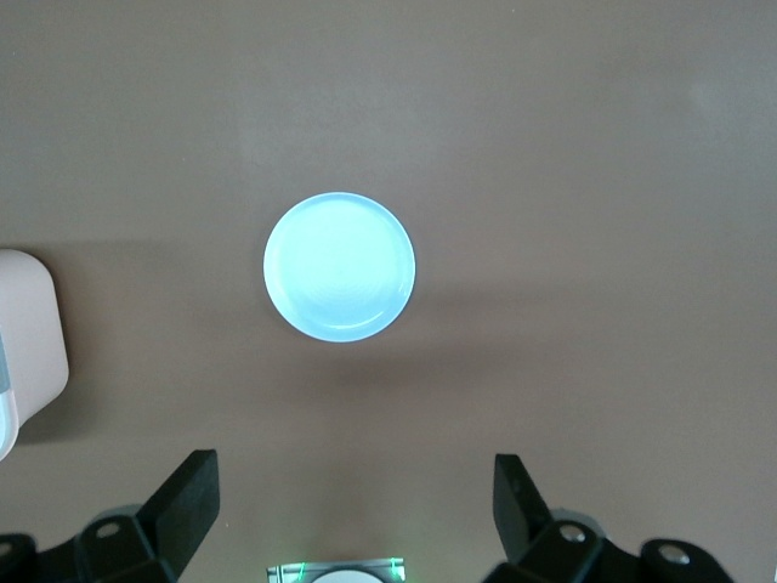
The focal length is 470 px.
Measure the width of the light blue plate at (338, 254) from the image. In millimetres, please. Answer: 184 mm
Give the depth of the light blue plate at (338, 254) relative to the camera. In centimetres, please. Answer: 58.9 cm
